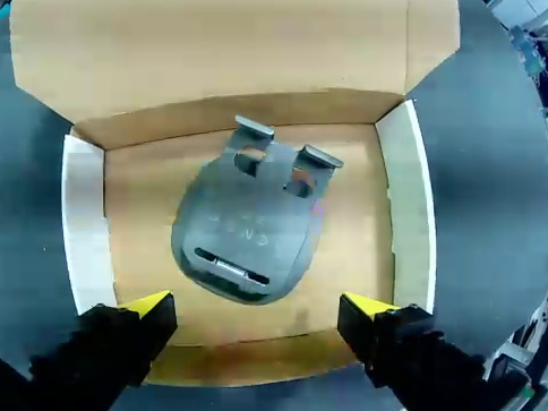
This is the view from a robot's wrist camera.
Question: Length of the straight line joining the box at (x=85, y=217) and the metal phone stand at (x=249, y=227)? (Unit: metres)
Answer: The distance is about 0.097 m.

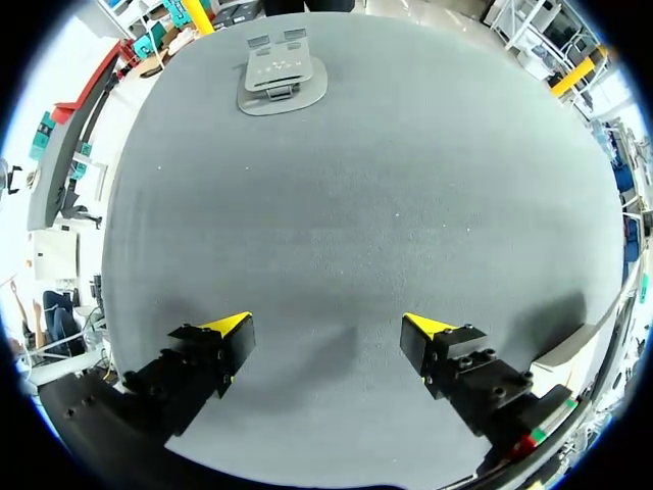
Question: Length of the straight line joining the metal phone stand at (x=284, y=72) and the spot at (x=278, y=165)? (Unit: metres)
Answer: The distance is about 0.086 m.

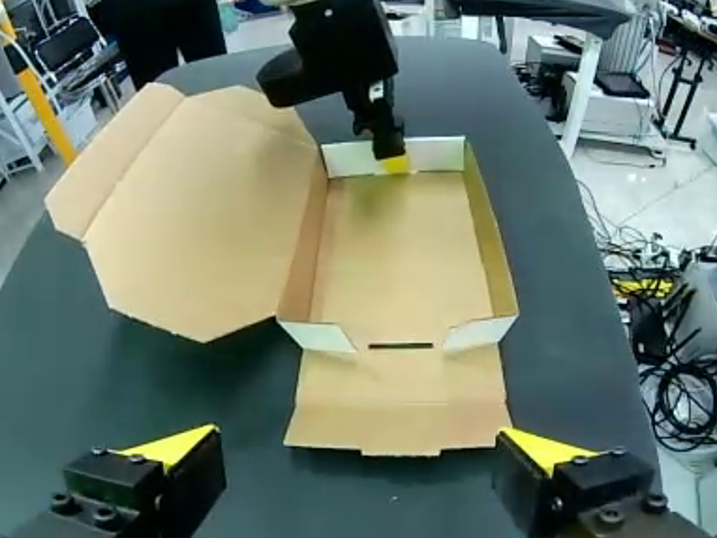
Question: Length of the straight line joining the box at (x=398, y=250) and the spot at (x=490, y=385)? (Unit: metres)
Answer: The distance is about 0.131 m.

